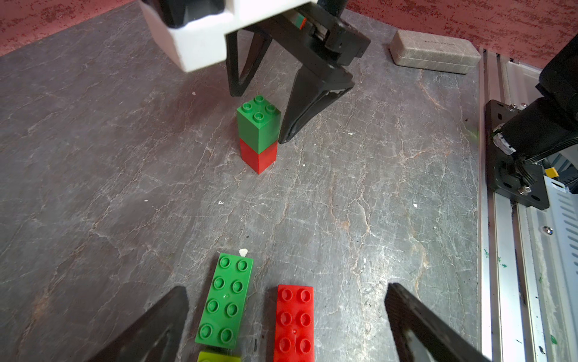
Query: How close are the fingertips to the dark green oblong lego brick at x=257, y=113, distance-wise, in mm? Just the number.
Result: 149
